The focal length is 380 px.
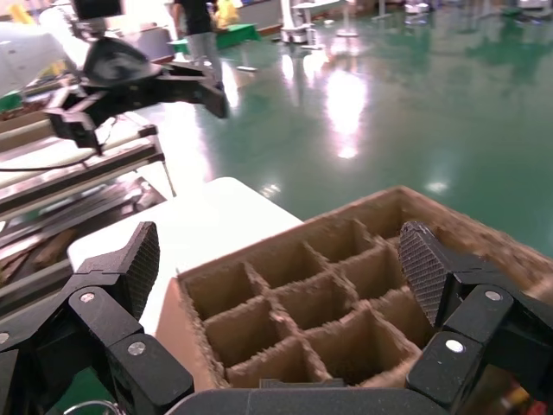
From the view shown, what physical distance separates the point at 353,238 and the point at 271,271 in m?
0.147

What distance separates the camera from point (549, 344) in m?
0.094

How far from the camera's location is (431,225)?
0.568m

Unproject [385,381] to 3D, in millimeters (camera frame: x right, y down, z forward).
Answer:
(98, 157, 343)

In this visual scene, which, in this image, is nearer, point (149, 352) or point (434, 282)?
point (149, 352)

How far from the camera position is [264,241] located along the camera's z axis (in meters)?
0.546

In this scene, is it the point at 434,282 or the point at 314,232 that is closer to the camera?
the point at 434,282

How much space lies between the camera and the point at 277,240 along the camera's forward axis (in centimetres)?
54.8

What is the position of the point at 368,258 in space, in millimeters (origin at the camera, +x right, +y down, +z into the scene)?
(124, 69, 521)

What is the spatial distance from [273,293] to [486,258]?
0.909ft

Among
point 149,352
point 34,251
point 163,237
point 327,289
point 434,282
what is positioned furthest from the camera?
point 34,251

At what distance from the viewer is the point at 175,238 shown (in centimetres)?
109.5

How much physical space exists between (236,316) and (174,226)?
0.744 metres

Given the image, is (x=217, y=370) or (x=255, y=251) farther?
(x=255, y=251)

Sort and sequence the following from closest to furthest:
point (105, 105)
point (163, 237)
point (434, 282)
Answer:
point (434, 282), point (105, 105), point (163, 237)

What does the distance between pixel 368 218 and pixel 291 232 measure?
138 millimetres

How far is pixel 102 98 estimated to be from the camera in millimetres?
321

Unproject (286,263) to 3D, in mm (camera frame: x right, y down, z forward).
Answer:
(14, 82, 557)

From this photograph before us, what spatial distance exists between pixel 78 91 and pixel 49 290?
1539 mm

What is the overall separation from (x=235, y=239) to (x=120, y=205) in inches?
44.57

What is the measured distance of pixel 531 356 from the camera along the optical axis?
9.7cm

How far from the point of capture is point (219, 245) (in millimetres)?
1032

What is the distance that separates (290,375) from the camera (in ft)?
1.335
